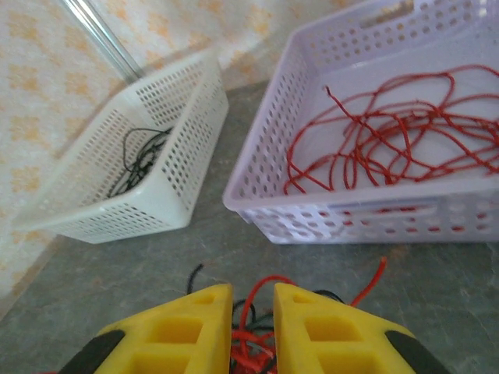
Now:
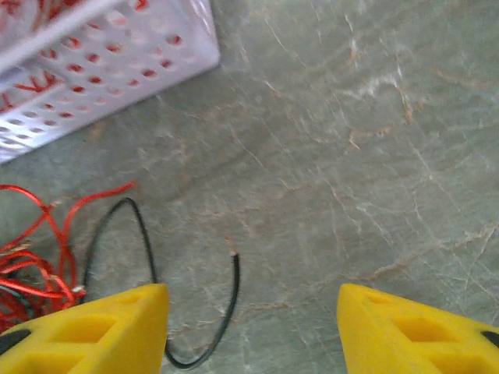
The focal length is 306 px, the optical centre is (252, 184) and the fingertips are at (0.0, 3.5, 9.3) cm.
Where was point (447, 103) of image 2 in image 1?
out of view
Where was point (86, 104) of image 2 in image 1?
[419, 228]
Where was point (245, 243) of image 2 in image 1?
out of view
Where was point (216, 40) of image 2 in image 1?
out of view
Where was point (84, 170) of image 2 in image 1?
[381, 284]
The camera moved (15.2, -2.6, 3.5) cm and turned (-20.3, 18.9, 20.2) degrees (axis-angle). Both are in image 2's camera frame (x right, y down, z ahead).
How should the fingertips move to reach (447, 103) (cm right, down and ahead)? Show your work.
Match in image 1: out of view, so can't triangulate
Estimated depth ≈ 15.2 cm
Right of the camera = (x - centre x) × depth / focal length = (447 - 252) × 15.2 / 306 = 9.7 cm
Down from the camera = (y - centre y) × depth / focal length = (103 - 184) × 15.2 / 306 = -4.0 cm
From the fingertips = (right, down, depth) - fingertips = (9.7, -4.0, 15.2) - (0.0, 3.5, 9.3) = (9.7, -7.5, 5.9) cm
Between the fingers? no
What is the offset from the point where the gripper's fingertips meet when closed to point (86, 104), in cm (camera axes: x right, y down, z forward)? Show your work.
Match in image 1: (419, 228)
Lens distortion: small
With the camera's turn undone = (419, 228) rotated by (20.3, -18.9, -20.2) degrees = (295, 81)
Parallax in x = 295 - 86 = 209 px
Pixels from centre = 295 - 252 = 43 px
Depth = (focal length × move right - pixels from centre × move ahead) / parallax = (306 × 15.2 - 43 × 3.5) / 209 = (4651.2 - 150.5) / 209 = 4500.7 / 209 = 21.5 cm
Right of the camera ≈ -11.8 cm
Down from the camera ≈ -5.7 cm
From the fingertips = (right, down, depth) - fingertips = (-11.8, -5.7, 21.5) - (0.0, 3.5, 9.3) = (-11.8, -9.2, 12.2) cm
Between the fingers? no
